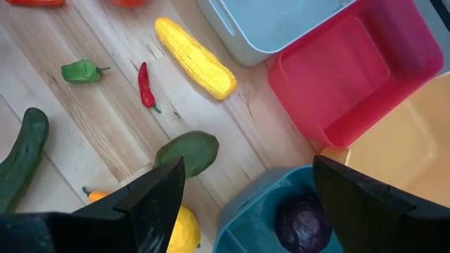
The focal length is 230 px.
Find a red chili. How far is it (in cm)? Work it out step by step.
Pixel: (145, 86)
Opposite edges: (139, 67), (151, 108)
Apparent size = √((151 - 139)² + (108 - 67)²) = 43 px
Physical size ≈ 5.0 cm
Depth = focal length × physical size / apparent size = 230 × 5.0 / 43 = 26.7 cm
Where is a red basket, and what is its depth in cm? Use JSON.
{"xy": [351, 70], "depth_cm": 32.1}
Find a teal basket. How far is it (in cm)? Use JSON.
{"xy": [246, 204], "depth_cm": 22.7}
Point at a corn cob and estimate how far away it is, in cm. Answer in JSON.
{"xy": [195, 57], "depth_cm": 25.4}
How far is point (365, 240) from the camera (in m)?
0.072
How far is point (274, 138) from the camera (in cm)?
30.3
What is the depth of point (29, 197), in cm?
25.3
